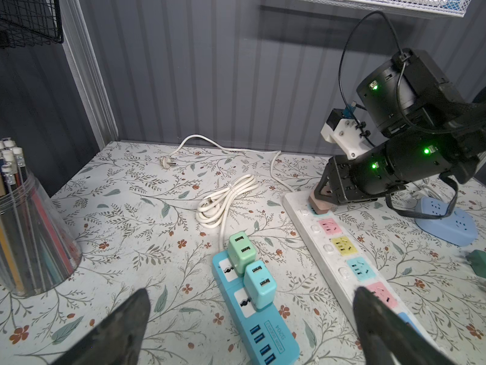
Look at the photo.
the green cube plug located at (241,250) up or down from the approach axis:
down
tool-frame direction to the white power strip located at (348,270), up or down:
down
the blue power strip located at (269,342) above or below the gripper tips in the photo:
below
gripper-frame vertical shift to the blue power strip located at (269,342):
down: 17.6 centimetres
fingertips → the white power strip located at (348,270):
28.4 centimetres
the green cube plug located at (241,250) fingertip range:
18.5 centimetres
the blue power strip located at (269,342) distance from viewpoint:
23.9 centimetres
